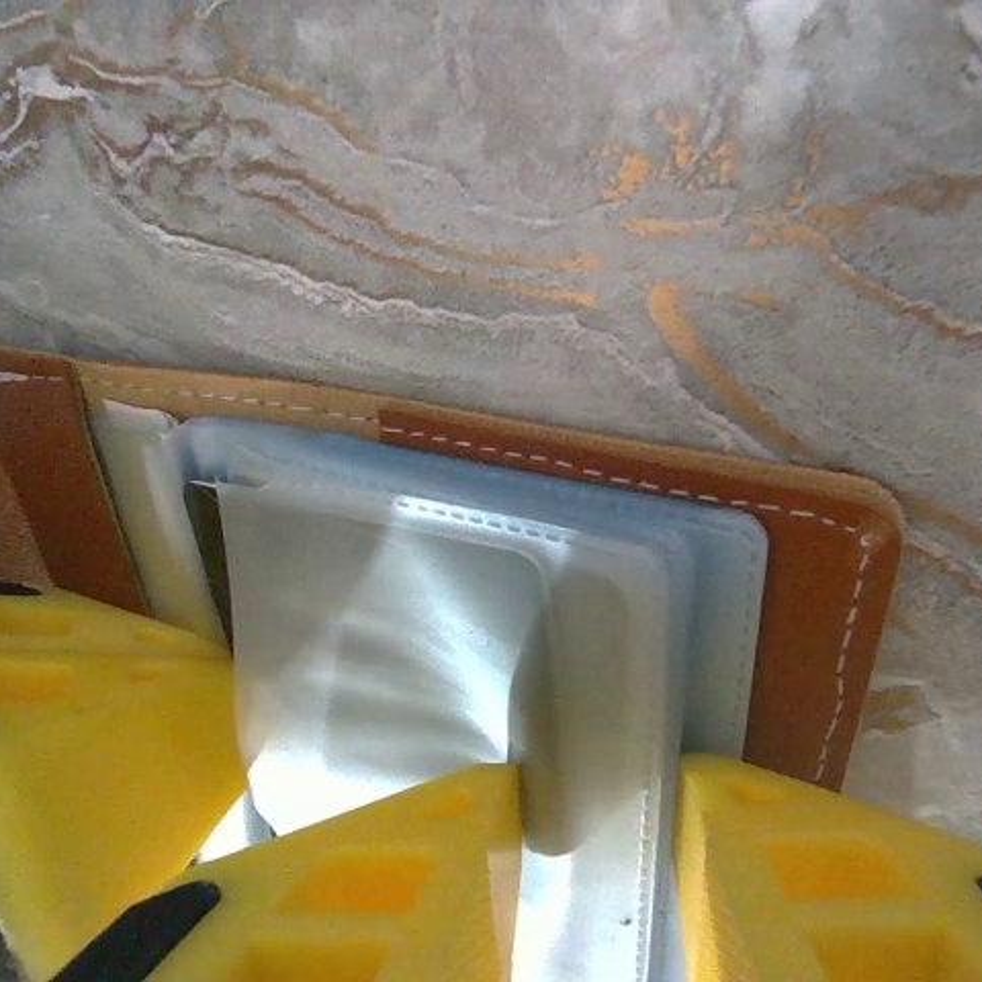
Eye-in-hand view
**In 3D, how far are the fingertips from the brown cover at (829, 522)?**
Distance is 42 mm.

